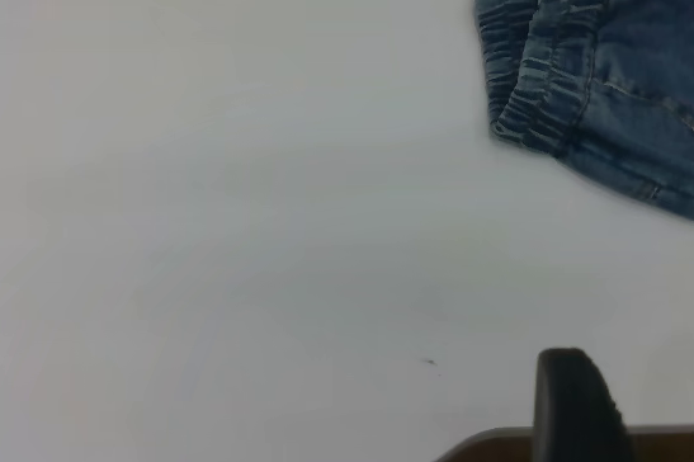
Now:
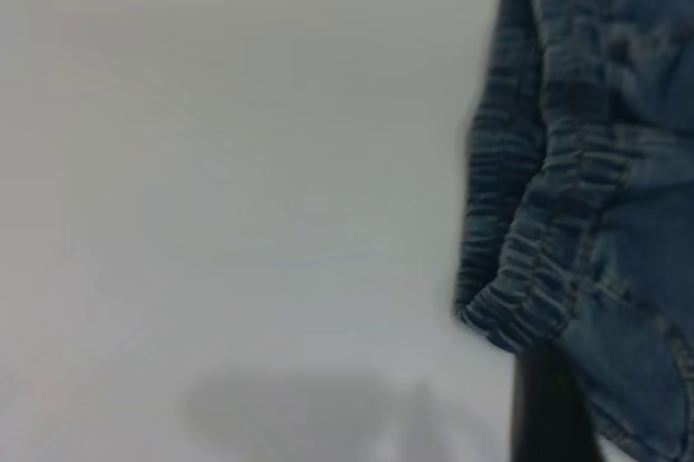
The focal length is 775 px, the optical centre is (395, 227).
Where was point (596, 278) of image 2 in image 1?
[605, 80]
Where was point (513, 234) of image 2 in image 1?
[526, 58]
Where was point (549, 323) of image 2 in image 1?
[571, 109]
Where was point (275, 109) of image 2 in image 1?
[318, 31]
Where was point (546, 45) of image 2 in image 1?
out of view
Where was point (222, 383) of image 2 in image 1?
[315, 222]
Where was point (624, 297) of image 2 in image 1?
[633, 92]
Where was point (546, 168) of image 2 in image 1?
[541, 2]
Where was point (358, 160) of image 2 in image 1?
[392, 53]
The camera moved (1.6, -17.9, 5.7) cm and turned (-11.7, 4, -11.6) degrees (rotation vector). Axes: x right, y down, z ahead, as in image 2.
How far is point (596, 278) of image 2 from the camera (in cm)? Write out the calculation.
In image 1: (605, 80)
Lens distortion: small
With the camera's turn undone = (605, 80) rotated by (11.7, -4, 11.6) degrees = (601, -45)
Shift in y = -45 − 278 = -323 px
Pixels from centre = -45 − 227 = -272 px
Depth = (focal length × move down − pixels from centre × move ahead) ÷ shift = (775 × (-17.9) − (-272) × 5.7) ÷ (-323) = (-13872.5 − (-1550.4)) ÷ (-323) = -12322.1 ÷ (-323) = 38.1 cm
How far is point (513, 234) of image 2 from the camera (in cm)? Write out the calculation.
In image 1: (526, 58)
Lens distortion: small
With the camera's turn undone = (526, 58) rotated by (11.7, -4, 11.6) degrees = (527, -87)
Shift in y = -87 − 234 = -321 px
Pixels from centre = -87 − 227 = -314 px
Depth = (focal length × move down − pixels from centre × move ahead) ÷ shift = (775 × (-17.9) − (-314) × 5.7) ÷ (-321) = (-13872.5 − (-1789.8)) ÷ (-321) = -12082.7 ÷ (-321) = 37.6 cm
